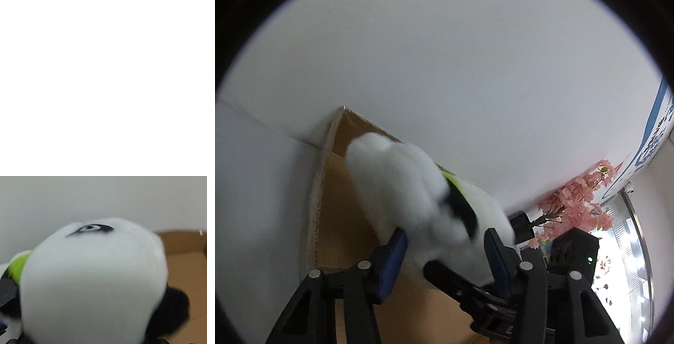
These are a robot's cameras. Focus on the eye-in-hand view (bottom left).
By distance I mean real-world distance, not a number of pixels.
What is the distance between the spot at (x=49, y=225) and the spot at (x=121, y=186), measured point to point? Reply in plain English.
The estimated distance from the spot at (x=121, y=186) to the spot at (x=49, y=225) is 15.3 cm.
What is the direct line distance between the spot at (x=178, y=228) and the spot at (x=154, y=222)? Reply in plain English.
distance from the spot at (x=178, y=228) to the spot at (x=154, y=222) is roughly 6.8 cm
Which is closer: the spot at (x=85, y=182), the spot at (x=178, y=228)? Reply in plain English.
Out of the spot at (x=85, y=182) and the spot at (x=178, y=228), closest to the camera is the spot at (x=85, y=182).
the spot at (x=121, y=186) or the spot at (x=154, y=222) nearer to camera
Reply in plain English.
Of the two, the spot at (x=121, y=186) and the spot at (x=154, y=222), the one nearest the camera is the spot at (x=121, y=186).
How much further from the lens than the spot at (x=33, y=205) is the spot at (x=49, y=225)? Reply in plain English.
The additional distance from the camera to the spot at (x=49, y=225), beyond the spot at (x=33, y=205), is 3.3 cm.
need distance the spot at (x=85, y=182) to the spot at (x=101, y=203)
Reply in plain English.
The spot at (x=85, y=182) and the spot at (x=101, y=203) sit about 4.8 cm from each other.
I want to know how far the spot at (x=101, y=203) is from the camera. Reply in plain English.
The spot at (x=101, y=203) appears at a camera distance of 20.0 cm.
